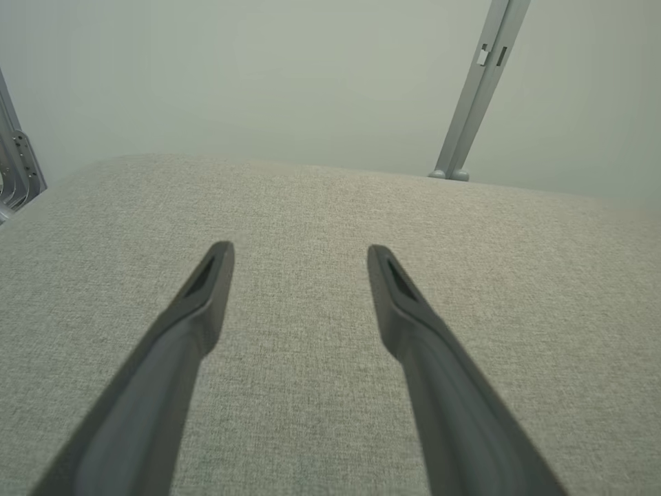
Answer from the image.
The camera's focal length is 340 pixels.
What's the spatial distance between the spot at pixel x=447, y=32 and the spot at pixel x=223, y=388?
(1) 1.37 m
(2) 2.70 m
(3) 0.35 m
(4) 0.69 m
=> 4
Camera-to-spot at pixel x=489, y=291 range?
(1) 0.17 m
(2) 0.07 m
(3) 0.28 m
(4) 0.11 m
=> 3
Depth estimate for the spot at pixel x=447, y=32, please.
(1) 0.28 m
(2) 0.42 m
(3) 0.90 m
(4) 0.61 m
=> 4
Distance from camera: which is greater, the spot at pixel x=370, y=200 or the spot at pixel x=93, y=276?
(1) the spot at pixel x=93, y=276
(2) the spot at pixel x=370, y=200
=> 2
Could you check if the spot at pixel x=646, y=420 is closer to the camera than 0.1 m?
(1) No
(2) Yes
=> 1
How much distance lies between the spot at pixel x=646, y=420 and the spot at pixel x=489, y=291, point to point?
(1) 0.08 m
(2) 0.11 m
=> 2
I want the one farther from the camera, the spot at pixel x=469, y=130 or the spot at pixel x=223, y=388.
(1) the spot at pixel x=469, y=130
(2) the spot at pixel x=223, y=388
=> 1
